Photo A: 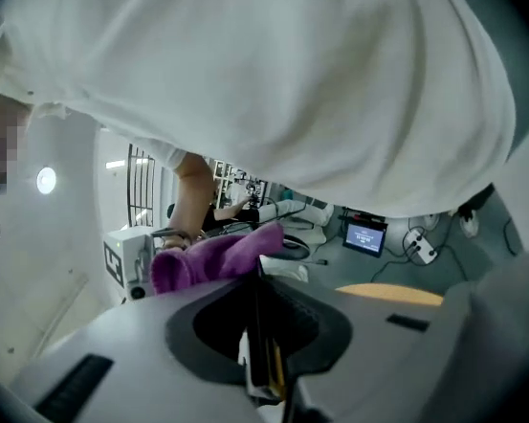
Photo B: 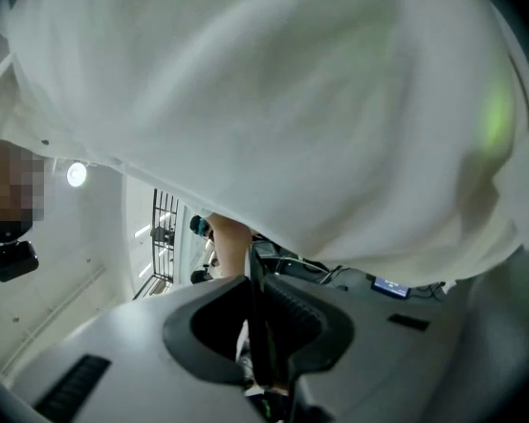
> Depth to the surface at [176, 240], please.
381 cm.
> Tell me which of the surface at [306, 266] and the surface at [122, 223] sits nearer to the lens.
The surface at [306, 266].
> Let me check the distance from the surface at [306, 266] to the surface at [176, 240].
400 cm.
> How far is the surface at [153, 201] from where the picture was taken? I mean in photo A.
319 cm.
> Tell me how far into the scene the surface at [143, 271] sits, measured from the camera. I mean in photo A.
13 cm.
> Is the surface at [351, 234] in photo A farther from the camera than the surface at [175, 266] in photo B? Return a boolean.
False
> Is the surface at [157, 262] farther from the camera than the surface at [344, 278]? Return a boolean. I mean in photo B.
True
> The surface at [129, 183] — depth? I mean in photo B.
354 cm.
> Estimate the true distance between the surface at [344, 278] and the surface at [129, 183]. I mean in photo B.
590 cm.
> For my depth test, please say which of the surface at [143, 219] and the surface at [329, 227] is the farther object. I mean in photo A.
The surface at [143, 219].
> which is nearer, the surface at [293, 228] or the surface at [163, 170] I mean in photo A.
The surface at [293, 228].
